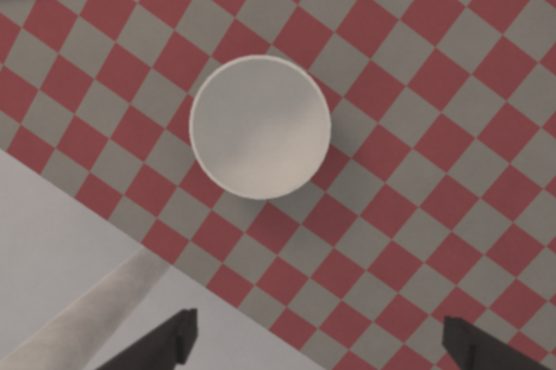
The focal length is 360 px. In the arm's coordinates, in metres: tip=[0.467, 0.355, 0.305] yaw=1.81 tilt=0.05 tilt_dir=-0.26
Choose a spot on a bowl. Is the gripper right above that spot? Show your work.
Bowl: pixel (260, 126)
Going straight down, the gripper lands at: (304, 185)
Error right in the picture ≈ -0.044 m
Error up in the picture ≈ 0.056 m
Picture right, in the arm's axes = (cos(yaw), sin(yaw)) = (cos(1.81), sin(1.81)) = (-0.237, 0.972)
Picture up, in the arm's axes = (-sin(yaw), cos(yaw)) = (-0.972, -0.237)
Move = error right × picture right + error up × picture up = -0.044 × (-0.237, 0.972) + 0.056 × (-0.972, -0.237) = (-0.044, -0.056) m
New position = tip + move = (0.467, 0.355) + (-0.044, -0.056) = (0.423, 0.299) m
Length of the move = √((-0.044)² + (-0.056)²) = 0.071 m
Lined up (within 0.02 m)? 0.071 ≥ 0.02, so no
